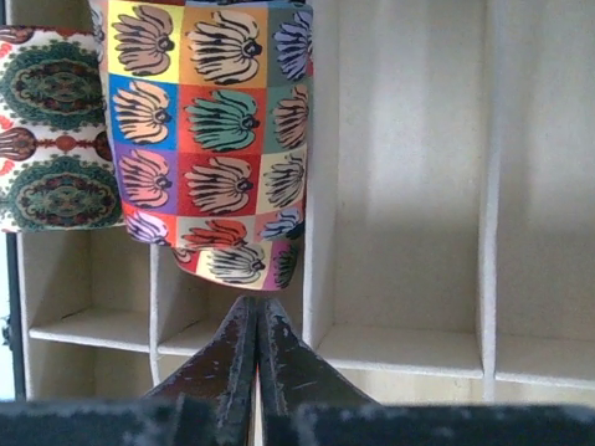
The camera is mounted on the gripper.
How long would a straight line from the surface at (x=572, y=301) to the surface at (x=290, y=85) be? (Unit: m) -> distance from the surface at (x=572, y=301) to the surface at (x=290, y=85) is roughly 0.131 metres
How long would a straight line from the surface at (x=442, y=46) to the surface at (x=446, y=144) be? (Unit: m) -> distance from the surface at (x=442, y=46) to the surface at (x=446, y=144) is roughly 0.037 metres
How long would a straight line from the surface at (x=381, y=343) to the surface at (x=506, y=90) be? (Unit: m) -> distance from the surface at (x=381, y=343) to the surface at (x=506, y=90) is roughly 0.104 metres
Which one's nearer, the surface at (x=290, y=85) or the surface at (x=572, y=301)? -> Between the surface at (x=290, y=85) and the surface at (x=572, y=301), the lens is nearest to the surface at (x=290, y=85).
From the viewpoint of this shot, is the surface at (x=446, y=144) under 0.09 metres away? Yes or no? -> No
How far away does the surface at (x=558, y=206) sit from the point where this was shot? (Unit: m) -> The surface at (x=558, y=206) sits 0.202 metres from the camera.
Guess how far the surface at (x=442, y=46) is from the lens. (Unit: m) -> From where the picture was taken, the surface at (x=442, y=46) is about 0.209 metres away.
